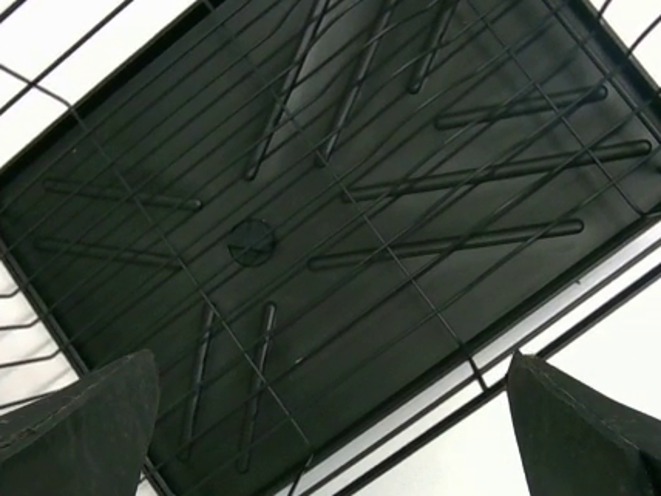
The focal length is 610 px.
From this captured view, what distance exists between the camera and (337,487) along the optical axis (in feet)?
1.39

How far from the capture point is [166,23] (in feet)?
1.52

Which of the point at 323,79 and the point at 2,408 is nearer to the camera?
the point at 323,79

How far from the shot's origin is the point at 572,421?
0.10 metres

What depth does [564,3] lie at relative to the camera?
39.3cm

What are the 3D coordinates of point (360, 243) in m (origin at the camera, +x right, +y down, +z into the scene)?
(0.021, -0.003, 0.422)

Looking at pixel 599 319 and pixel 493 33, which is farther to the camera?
pixel 493 33

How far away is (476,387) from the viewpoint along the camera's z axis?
416 millimetres

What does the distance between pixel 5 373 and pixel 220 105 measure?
272 mm

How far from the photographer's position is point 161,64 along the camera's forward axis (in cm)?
45.2

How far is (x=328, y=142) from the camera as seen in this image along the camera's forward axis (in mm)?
429

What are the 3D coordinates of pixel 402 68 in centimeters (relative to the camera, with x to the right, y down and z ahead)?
(5.0, -12.2, 42.3)

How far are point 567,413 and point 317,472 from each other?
35.6cm

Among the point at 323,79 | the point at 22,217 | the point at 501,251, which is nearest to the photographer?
the point at 501,251

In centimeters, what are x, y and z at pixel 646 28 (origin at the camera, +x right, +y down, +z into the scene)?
(20.3, -14.1, 38.8)

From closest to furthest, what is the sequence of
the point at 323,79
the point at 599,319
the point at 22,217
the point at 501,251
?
1. the point at 599,319
2. the point at 501,251
3. the point at 323,79
4. the point at 22,217

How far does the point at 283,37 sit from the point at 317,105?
5.4 centimetres

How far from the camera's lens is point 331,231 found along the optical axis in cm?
42.7

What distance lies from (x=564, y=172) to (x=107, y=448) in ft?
1.15

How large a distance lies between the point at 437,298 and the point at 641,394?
153mm

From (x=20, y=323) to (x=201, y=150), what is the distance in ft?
0.66

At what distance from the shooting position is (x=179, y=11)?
460mm
